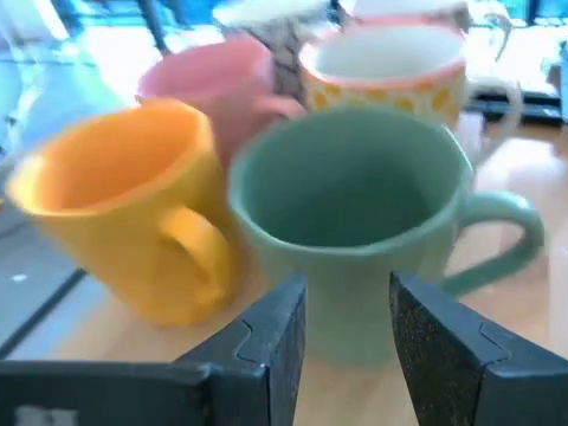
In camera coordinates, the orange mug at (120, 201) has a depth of 14.8 centimetres.
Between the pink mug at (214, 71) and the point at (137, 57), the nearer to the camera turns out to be the pink mug at (214, 71).
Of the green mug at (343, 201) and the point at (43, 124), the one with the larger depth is the point at (43, 124).
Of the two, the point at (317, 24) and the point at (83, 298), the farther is the point at (83, 298).
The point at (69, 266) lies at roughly 171.5 centimetres from the camera.
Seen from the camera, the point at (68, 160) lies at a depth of 19.4 centimetres.
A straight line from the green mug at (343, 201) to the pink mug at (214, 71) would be 13.6 centimetres long.
